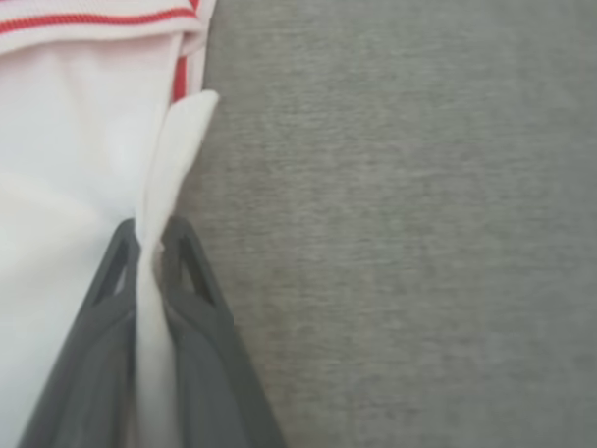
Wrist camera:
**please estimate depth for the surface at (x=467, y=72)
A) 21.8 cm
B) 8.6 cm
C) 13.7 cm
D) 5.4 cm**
C

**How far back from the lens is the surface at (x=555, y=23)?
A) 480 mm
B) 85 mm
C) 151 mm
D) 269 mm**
C

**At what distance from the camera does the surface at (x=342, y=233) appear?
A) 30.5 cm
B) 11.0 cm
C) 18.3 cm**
B

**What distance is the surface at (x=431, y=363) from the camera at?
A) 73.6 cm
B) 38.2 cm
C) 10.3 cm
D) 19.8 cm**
C

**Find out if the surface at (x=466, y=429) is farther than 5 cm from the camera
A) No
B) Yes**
B

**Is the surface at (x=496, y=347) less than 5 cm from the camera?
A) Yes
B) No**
B

